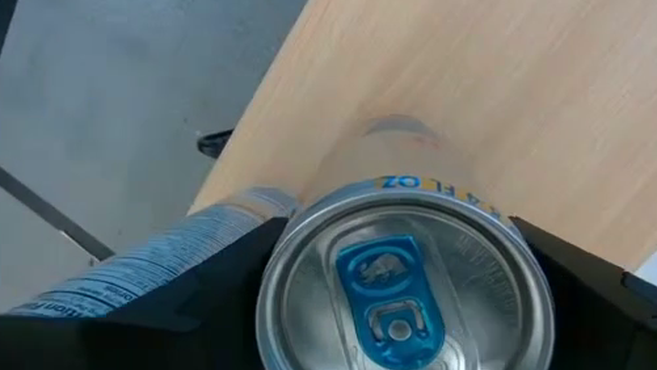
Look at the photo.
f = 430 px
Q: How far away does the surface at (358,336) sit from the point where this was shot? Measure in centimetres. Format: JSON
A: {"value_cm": 7.9}
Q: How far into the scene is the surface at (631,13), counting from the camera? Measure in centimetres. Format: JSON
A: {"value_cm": 17.7}
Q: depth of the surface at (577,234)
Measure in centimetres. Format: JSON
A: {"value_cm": 20.3}
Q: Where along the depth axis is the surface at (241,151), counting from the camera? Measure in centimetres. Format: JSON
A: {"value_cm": 23.4}
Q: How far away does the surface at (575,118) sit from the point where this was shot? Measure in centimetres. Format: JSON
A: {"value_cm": 19.2}
